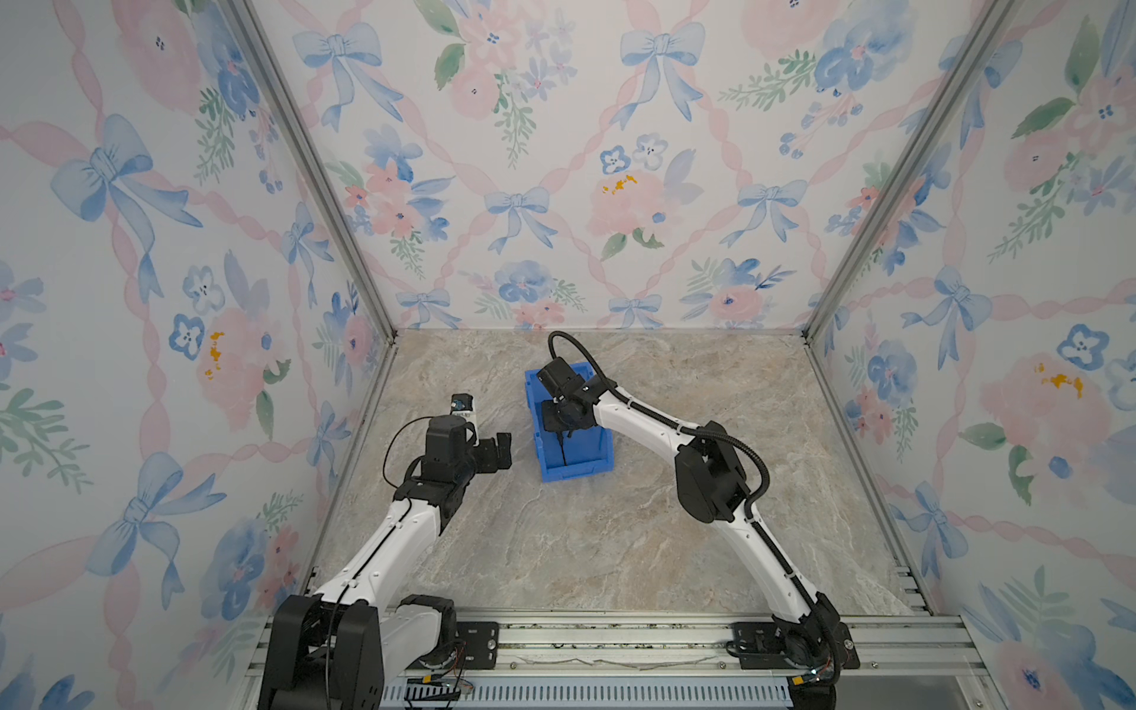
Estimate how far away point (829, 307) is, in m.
1.17
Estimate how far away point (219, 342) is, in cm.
65.3
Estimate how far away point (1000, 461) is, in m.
0.70
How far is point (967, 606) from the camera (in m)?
0.77
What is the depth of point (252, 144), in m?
0.75
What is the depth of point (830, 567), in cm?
84.3
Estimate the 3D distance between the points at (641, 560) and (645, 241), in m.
0.70
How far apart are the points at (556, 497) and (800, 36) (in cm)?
94.7
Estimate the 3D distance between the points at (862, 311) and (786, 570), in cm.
70.5
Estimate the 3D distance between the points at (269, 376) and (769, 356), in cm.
112.5
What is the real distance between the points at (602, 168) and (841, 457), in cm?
82.0
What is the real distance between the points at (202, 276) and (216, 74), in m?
0.32
